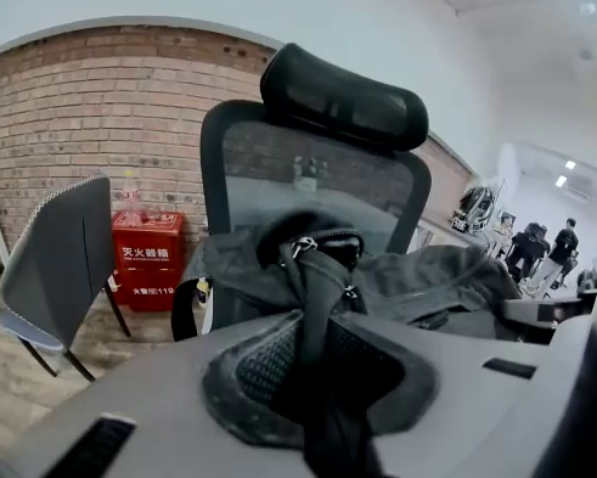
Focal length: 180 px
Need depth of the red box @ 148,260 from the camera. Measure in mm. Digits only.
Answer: 733
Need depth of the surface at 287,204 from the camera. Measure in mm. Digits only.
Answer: 353
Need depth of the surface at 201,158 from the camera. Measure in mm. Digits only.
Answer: 274
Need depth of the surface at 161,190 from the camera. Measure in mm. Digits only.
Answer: 780
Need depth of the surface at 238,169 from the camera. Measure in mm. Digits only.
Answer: 304
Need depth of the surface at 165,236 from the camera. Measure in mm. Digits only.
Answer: 715
